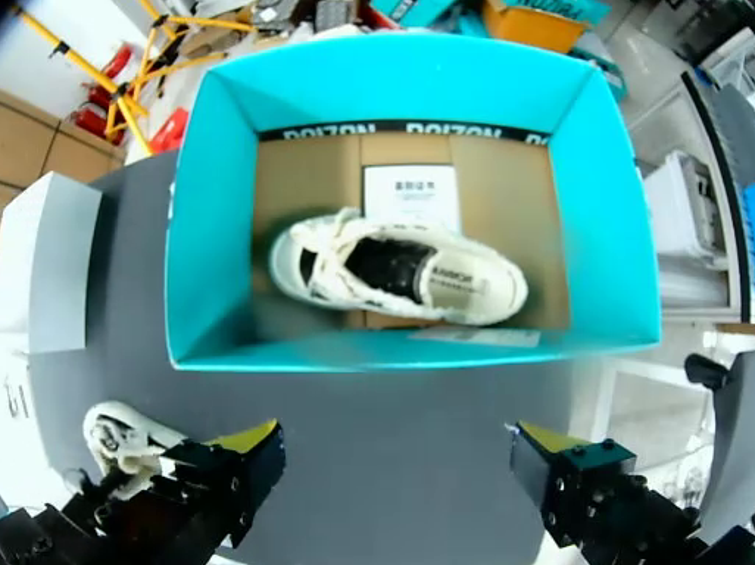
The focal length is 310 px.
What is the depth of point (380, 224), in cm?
25.7
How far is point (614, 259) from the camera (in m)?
0.245
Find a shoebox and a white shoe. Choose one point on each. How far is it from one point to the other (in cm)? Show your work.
Shoebox: pixel (277, 150), depth: about 33.5 cm
White shoe: pixel (346, 261), depth: about 27.8 cm
Gap in the image plane: about 19.5 cm
Depth gap = 33.5 - 27.8 = 5.7 cm
Straight-line distance = sqrt(gap in the image plane^2 + depth gap^2) = sqrt(19.5^2 + 5.7^2) = 20.3 cm
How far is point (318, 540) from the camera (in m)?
0.351
